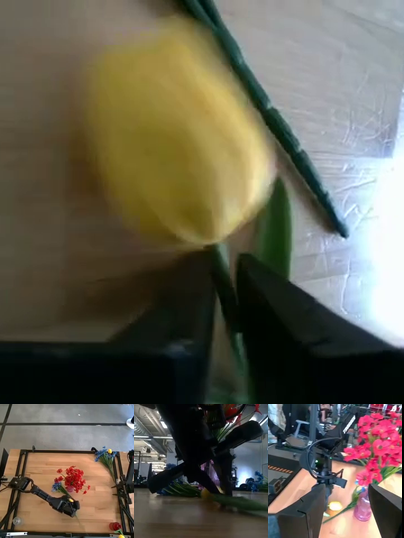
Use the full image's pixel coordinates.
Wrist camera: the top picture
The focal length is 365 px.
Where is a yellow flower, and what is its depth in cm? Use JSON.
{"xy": [174, 145], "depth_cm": 7.8}
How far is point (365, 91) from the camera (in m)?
0.114
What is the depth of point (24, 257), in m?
0.072
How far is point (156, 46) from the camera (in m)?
0.076
